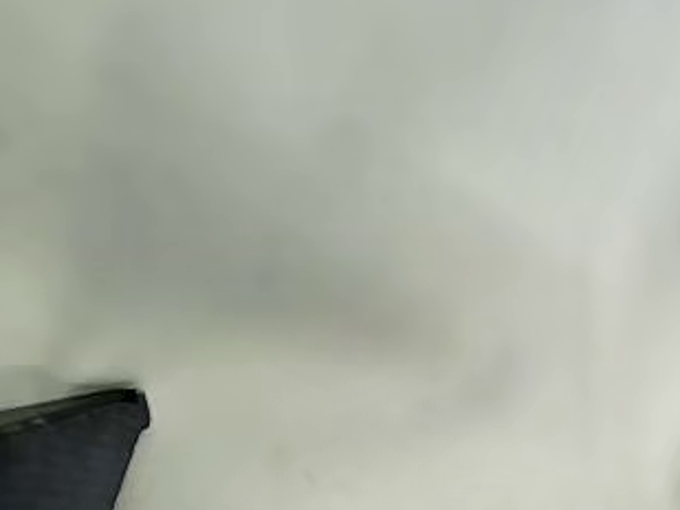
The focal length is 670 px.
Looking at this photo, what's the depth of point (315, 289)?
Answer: 0.111 m
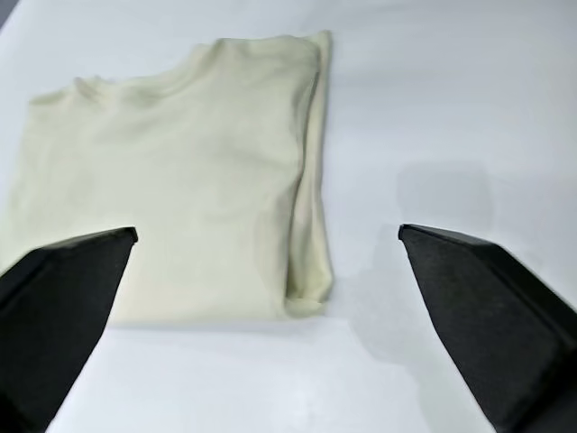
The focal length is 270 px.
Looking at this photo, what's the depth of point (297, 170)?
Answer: 0.200 m
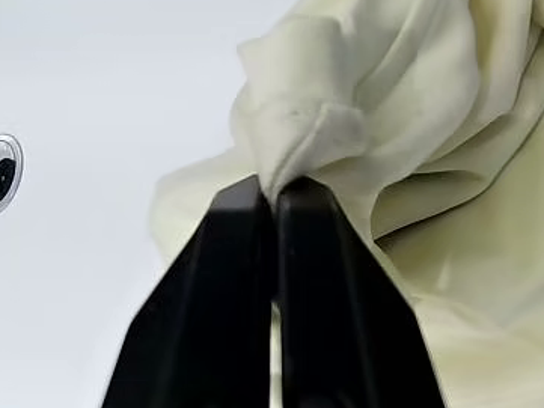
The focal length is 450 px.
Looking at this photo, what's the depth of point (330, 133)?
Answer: 0.089 m
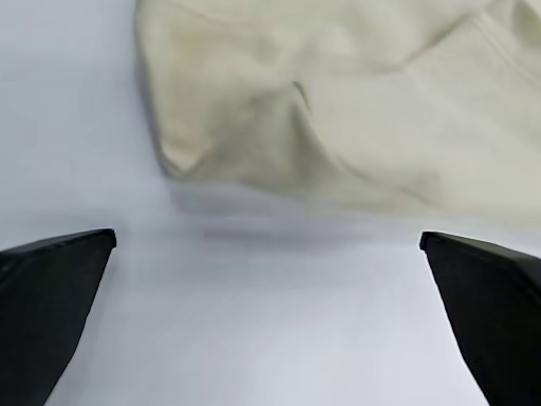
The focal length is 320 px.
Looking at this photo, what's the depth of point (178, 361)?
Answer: 0.104 m
